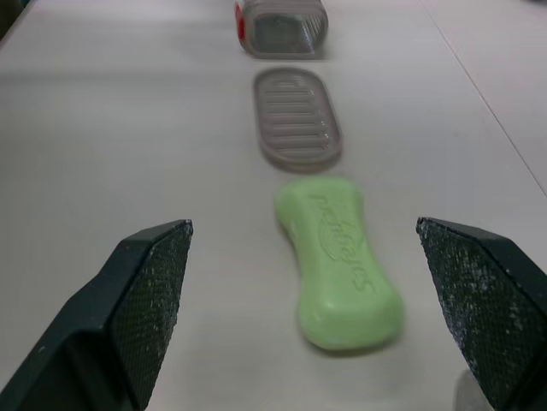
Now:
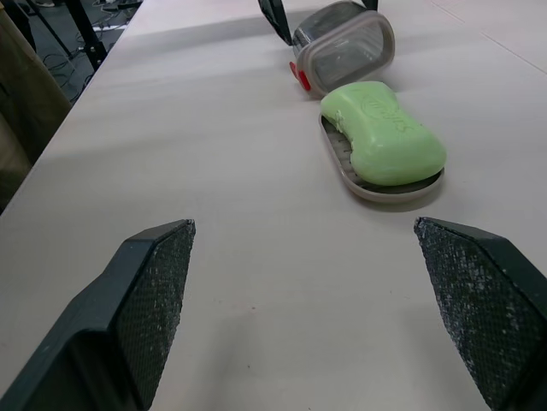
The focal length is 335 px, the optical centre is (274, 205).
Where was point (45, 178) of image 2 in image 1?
out of view
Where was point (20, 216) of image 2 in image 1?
out of view
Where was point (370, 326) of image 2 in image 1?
[231, 271]
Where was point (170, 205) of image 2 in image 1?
[98, 149]
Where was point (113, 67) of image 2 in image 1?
out of view
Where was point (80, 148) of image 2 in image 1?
[19, 74]
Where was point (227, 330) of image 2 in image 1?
hidden
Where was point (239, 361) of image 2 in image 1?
hidden
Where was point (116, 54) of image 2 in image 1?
out of view
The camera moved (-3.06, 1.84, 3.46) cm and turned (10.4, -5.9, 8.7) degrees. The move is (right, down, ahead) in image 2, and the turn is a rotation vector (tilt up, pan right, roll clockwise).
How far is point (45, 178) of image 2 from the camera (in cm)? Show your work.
Same point in image 1: out of view, so can't triangulate
Estimated depth: about 20.5 cm
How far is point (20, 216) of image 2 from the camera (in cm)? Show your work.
Same point in image 1: out of view, so can't triangulate
Estimated depth: about 18.0 cm
